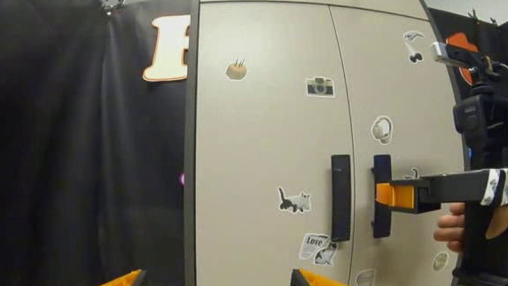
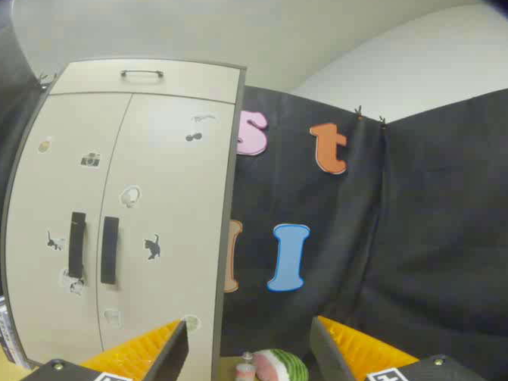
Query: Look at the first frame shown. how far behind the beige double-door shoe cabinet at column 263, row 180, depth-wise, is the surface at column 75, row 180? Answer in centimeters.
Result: 28 centimetres
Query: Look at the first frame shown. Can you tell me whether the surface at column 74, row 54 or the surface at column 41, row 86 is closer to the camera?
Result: The surface at column 41, row 86
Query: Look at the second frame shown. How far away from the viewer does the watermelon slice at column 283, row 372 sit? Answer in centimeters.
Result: 61 centimetres
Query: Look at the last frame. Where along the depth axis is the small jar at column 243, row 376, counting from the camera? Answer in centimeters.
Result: 59 centimetres
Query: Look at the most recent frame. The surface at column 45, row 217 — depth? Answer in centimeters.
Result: 40 centimetres
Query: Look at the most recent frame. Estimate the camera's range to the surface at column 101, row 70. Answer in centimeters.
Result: 51 centimetres
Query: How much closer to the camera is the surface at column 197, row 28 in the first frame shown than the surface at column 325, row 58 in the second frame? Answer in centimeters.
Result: 159 centimetres
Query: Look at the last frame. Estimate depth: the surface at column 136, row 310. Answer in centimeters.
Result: 44 centimetres
